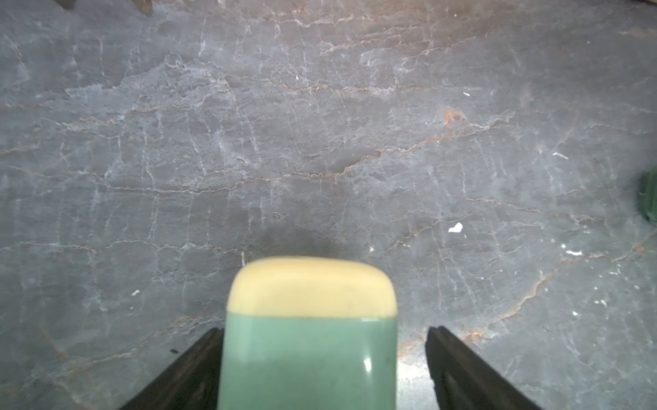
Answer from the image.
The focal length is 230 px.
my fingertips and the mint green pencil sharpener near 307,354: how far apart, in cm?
3.5 cm.
